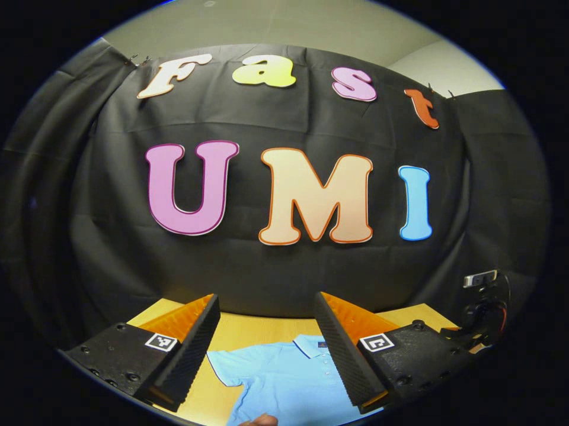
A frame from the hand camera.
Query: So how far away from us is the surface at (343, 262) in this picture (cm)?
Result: 53.8 centimetres
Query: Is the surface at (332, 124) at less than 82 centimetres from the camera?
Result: yep
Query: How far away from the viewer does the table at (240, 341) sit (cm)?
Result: 41.0 centimetres
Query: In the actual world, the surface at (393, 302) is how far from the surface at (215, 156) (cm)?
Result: 84.8 centimetres
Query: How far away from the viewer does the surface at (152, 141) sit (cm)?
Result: 49.8 centimetres
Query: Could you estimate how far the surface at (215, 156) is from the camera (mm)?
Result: 492 millimetres
